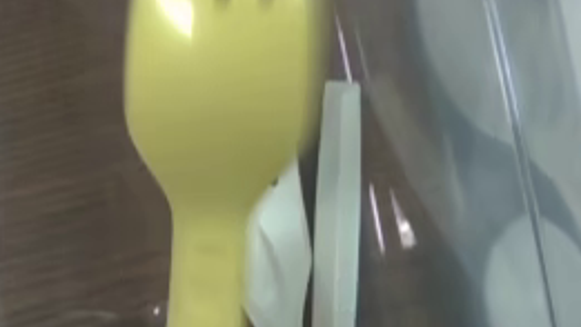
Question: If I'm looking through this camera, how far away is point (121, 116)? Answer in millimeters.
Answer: 183 mm from the camera.

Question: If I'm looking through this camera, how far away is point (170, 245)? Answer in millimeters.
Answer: 182 mm from the camera.

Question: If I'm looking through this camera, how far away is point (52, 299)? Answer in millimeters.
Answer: 175 mm from the camera.

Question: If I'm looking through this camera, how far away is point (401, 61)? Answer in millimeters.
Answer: 194 mm from the camera.

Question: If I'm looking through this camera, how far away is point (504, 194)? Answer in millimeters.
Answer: 195 mm from the camera.

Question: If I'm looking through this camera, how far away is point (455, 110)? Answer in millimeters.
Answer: 195 mm from the camera.

